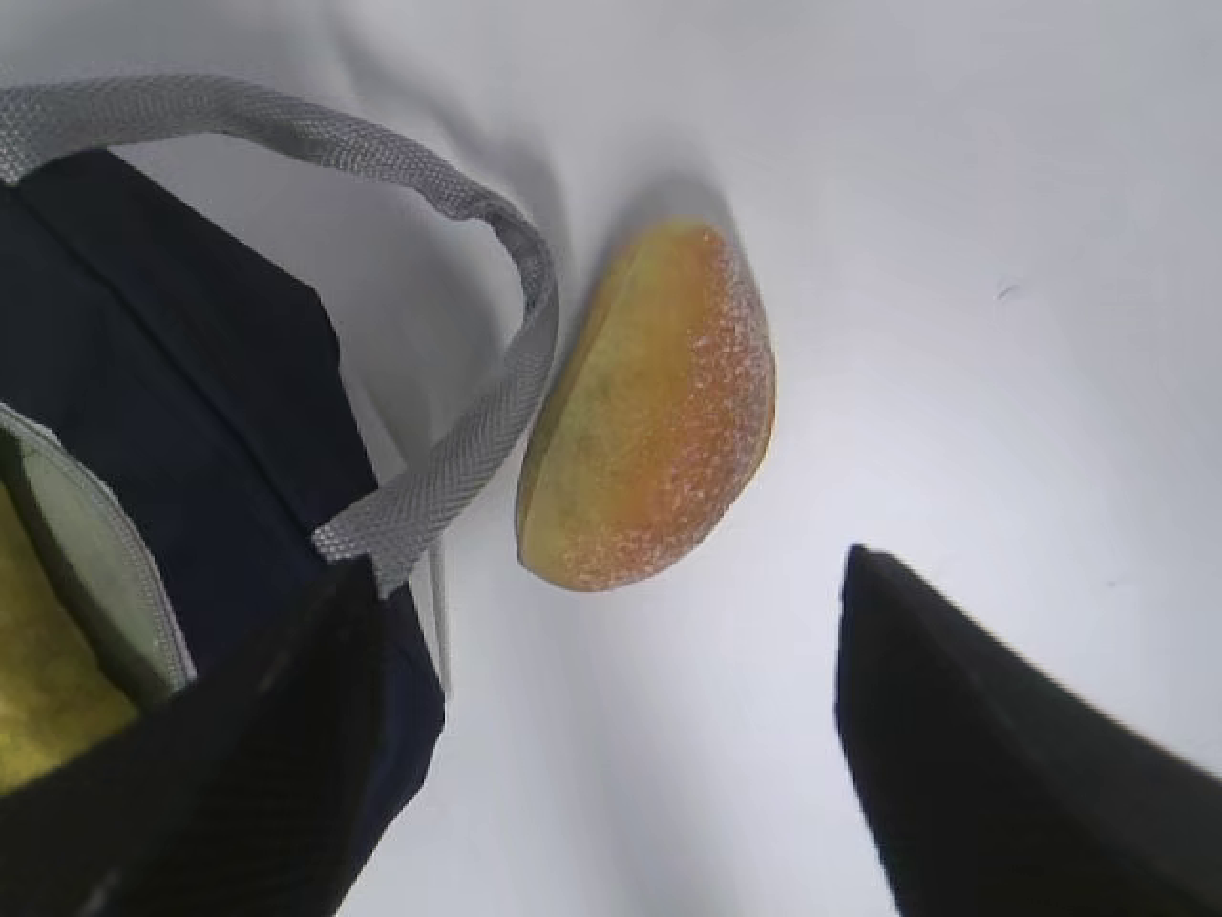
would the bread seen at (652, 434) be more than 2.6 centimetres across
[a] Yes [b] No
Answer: [a]
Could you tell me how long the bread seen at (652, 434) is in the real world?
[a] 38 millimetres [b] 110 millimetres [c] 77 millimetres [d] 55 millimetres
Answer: [b]
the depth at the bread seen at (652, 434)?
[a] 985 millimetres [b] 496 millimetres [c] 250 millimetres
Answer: [c]
